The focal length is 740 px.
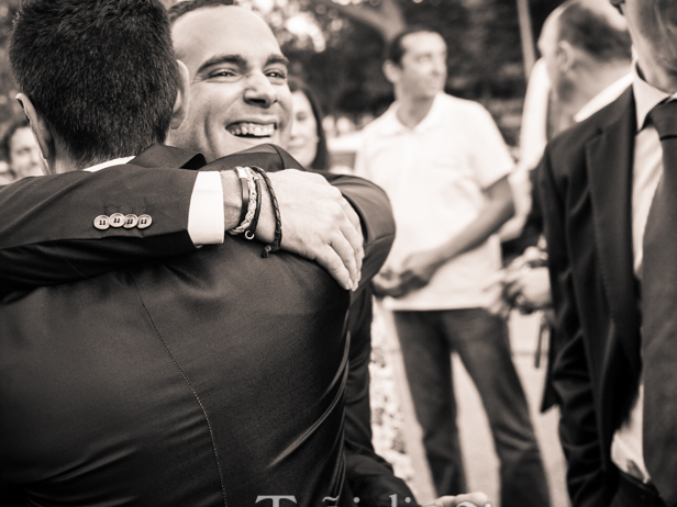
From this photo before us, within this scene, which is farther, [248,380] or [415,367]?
[415,367]

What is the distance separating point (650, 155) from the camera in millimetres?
2051

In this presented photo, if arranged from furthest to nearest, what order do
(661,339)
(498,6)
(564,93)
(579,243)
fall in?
(498,6) → (564,93) → (579,243) → (661,339)

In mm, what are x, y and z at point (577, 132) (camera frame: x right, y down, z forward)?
(755, -384, 2296)

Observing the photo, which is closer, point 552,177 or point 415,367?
point 552,177

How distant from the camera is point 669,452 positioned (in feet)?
5.96

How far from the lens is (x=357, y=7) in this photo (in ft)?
54.7

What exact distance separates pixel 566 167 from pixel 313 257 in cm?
117

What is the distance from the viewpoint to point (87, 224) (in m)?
1.30

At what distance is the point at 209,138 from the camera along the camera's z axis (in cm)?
217

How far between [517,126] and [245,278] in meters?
27.5

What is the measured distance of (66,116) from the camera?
1.46 metres

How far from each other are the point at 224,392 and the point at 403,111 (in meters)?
3.18

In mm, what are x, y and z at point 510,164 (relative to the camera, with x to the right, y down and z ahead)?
(957, -498, 4063)

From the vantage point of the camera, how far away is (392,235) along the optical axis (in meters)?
1.89

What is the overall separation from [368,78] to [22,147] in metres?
35.1

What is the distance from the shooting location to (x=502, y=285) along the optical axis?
3163mm

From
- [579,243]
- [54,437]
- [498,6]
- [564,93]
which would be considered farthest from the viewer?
[498,6]

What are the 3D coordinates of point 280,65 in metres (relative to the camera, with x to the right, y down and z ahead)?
(-0.17, -0.57, 2.23)

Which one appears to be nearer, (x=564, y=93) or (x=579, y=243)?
(x=579, y=243)

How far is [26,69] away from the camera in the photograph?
1.47 meters

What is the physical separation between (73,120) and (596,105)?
2486mm

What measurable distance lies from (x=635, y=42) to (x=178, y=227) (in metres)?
1.50
